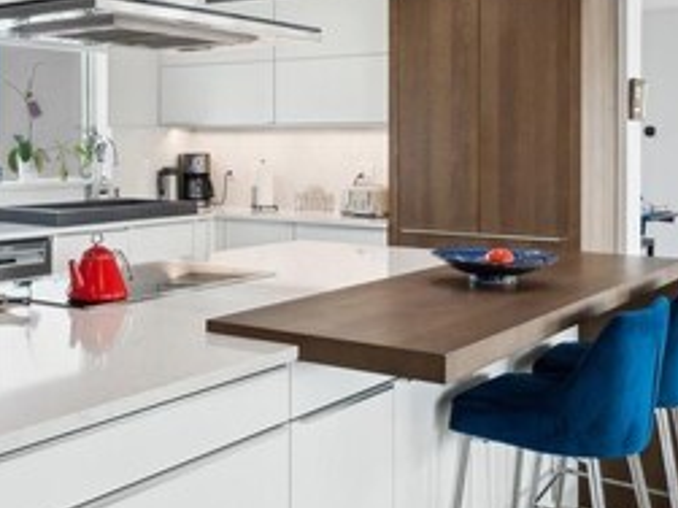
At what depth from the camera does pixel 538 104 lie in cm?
554

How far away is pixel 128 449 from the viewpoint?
1916mm

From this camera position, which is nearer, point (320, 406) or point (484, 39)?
point (320, 406)

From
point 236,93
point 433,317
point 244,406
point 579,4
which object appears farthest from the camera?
point 236,93

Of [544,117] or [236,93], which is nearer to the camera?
[544,117]

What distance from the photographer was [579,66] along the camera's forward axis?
5.41m

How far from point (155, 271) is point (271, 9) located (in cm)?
333

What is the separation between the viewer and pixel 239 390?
2.22m

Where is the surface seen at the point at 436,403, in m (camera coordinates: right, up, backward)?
(0.27, -0.42, -3.12)

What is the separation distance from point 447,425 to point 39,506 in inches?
65.7

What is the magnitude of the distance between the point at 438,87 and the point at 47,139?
2.29m

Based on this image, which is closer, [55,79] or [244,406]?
[244,406]

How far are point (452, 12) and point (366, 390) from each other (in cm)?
349

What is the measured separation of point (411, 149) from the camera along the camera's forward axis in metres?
5.92

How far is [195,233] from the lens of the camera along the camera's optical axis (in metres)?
6.39

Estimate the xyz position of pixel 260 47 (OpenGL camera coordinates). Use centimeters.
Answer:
(-50, 132, -650)

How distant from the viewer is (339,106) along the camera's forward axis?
6371 mm

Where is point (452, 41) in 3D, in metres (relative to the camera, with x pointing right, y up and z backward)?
(0.61, 1.17, -5.75)

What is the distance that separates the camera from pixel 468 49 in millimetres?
5707

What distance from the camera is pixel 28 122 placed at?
19.0ft

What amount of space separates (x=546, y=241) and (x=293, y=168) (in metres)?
2.03

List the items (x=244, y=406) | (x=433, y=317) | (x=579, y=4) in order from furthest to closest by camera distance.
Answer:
(x=579, y=4)
(x=433, y=317)
(x=244, y=406)

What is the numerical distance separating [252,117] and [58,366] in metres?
4.64
